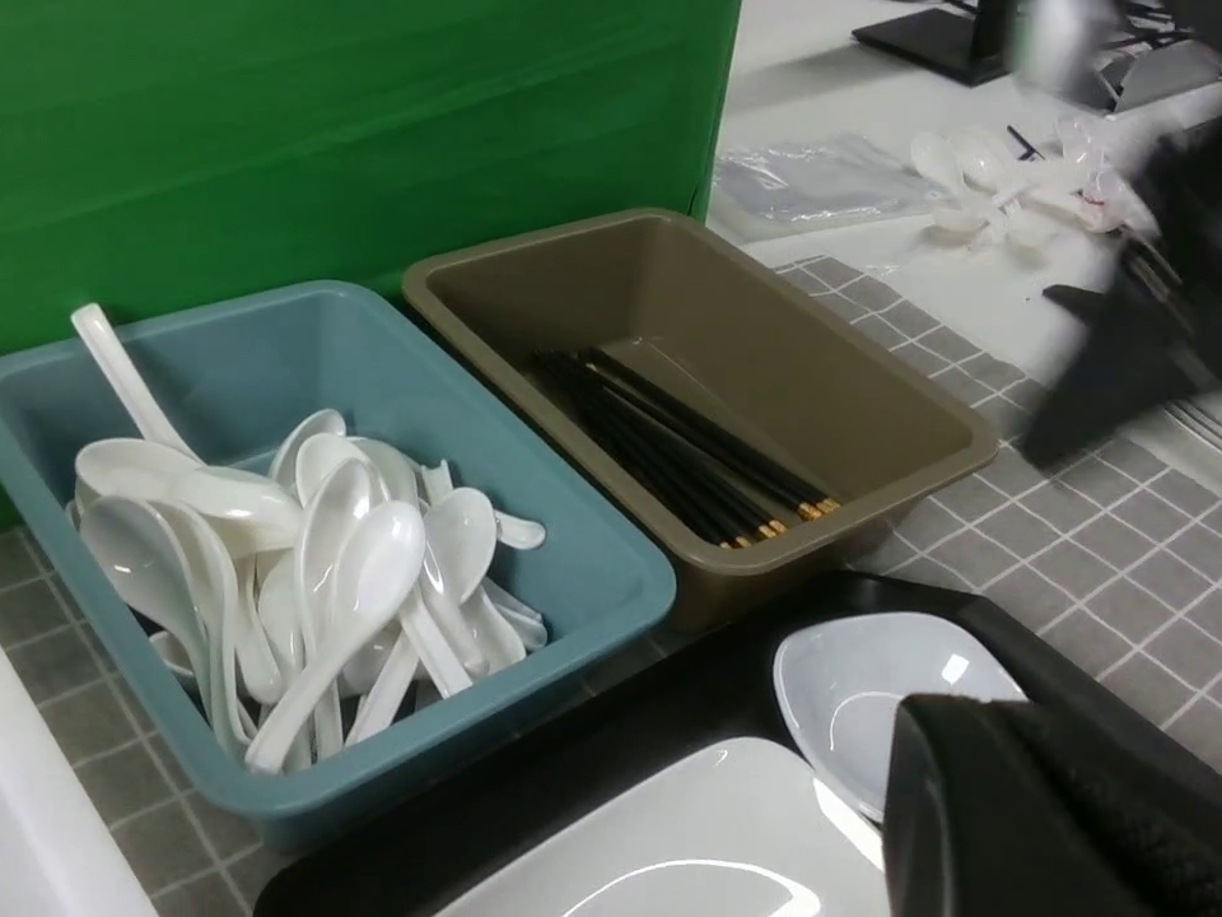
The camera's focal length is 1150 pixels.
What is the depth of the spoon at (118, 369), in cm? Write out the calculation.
Physical span ≈ 8.2 cm
Endpoints: (79, 308), (170, 448)
Span in the image = √((170 - 79)² + (448 - 308)²) = 167 px
Depth = focal length · physical span / span in the image = 1150 · 8.2 / 167 = 56.5 cm
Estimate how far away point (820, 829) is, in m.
0.512
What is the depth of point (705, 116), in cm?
79.8
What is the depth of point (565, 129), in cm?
72.0
